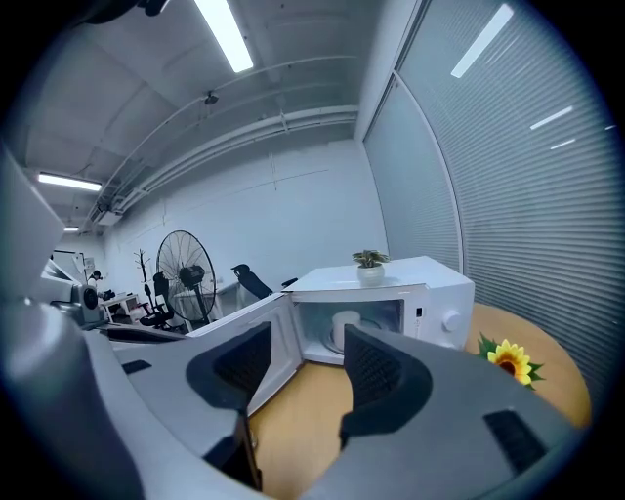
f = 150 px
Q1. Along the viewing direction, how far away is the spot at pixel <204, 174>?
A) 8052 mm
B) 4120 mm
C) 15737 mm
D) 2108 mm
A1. D

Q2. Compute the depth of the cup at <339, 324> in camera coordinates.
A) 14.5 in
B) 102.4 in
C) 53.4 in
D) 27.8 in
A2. A

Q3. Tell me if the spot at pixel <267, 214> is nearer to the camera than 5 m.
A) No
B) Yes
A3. B

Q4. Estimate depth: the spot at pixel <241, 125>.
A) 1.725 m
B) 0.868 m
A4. A

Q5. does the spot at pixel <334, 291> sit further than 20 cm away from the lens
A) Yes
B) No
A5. A

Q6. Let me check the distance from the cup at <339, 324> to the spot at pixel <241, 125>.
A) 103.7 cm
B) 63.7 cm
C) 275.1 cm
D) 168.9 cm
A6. C

